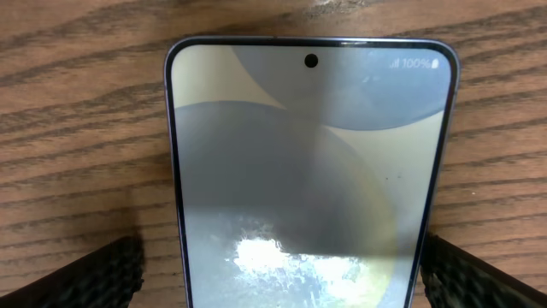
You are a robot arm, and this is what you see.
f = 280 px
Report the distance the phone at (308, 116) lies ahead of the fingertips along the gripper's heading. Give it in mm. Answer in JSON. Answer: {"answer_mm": 5}
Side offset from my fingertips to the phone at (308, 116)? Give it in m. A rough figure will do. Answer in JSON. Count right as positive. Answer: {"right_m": 0.01}
